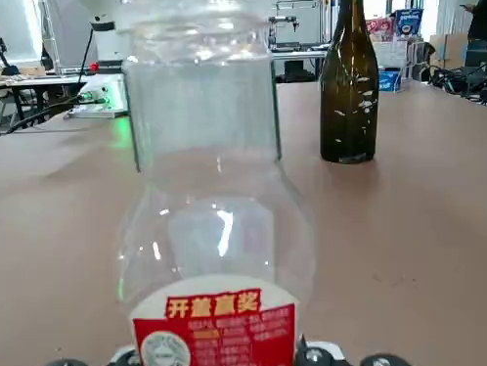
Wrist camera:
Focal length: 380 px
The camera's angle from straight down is 70 deg.
